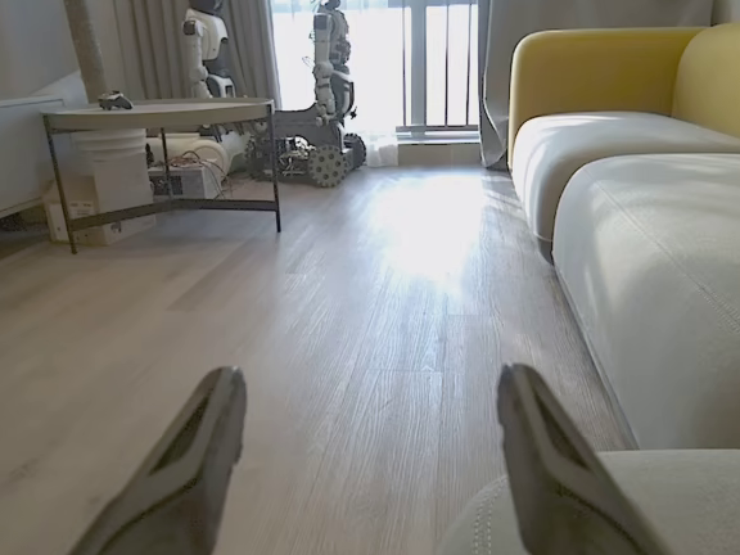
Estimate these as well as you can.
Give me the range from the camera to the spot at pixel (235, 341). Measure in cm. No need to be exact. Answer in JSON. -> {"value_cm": 143}
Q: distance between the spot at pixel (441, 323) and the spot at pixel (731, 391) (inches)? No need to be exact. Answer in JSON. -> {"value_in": 36}
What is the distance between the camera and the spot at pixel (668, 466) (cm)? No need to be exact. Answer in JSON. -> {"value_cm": 38}
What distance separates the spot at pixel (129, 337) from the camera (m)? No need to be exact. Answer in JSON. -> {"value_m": 1.49}
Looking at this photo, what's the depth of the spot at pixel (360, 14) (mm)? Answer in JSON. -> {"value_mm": 3688}
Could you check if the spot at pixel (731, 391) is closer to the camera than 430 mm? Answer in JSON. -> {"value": false}
